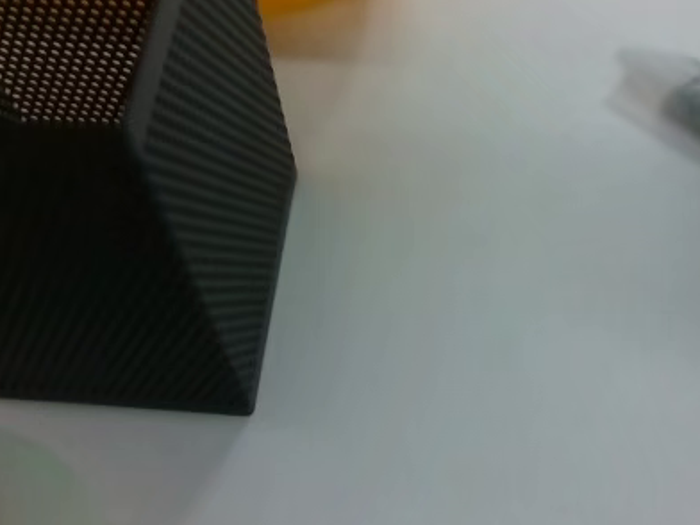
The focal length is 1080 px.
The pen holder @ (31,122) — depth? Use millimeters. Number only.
160
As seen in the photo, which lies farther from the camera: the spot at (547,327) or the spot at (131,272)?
spot at (547,327)
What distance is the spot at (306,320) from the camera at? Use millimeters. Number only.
263
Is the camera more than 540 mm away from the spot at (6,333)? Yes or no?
No.
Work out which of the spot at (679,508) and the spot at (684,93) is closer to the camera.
spot at (679,508)
